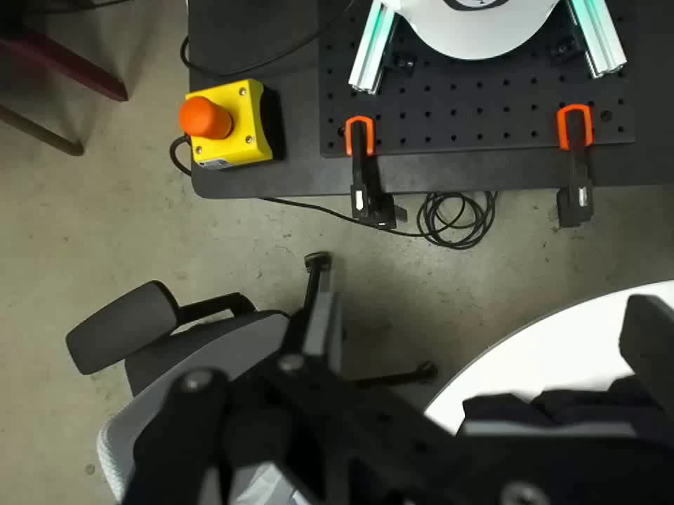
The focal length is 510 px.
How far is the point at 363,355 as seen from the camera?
1.403 meters

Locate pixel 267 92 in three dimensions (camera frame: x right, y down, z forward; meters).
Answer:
(-0.078, -0.185, 0.601)

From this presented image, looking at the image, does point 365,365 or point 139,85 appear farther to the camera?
point 139,85

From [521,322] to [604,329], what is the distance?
724 mm

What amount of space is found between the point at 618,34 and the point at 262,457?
0.527 meters

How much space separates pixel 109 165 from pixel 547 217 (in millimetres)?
1269

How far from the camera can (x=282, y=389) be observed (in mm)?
110

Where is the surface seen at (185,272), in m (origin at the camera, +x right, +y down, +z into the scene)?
(-0.438, 0.058, 1.547)

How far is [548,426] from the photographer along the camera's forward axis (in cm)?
56.0

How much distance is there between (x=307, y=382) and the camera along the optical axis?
11.1 cm

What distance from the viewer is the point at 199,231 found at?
1.530 meters

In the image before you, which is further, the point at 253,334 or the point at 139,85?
the point at 139,85

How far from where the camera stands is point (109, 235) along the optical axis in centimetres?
161.2

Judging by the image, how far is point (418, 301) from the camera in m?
1.356

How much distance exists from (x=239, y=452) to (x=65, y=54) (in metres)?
1.539

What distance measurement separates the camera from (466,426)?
0.616 m

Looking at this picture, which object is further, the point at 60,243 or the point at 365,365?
the point at 60,243

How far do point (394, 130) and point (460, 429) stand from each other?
37.2cm

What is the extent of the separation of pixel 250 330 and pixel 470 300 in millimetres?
631

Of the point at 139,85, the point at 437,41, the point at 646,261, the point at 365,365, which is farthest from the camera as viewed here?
the point at 139,85

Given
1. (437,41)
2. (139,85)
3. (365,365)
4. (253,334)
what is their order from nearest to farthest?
(437,41) → (253,334) → (365,365) → (139,85)

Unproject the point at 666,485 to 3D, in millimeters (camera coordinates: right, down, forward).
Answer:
(51, 36, 75)

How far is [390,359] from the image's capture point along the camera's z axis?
4.531ft
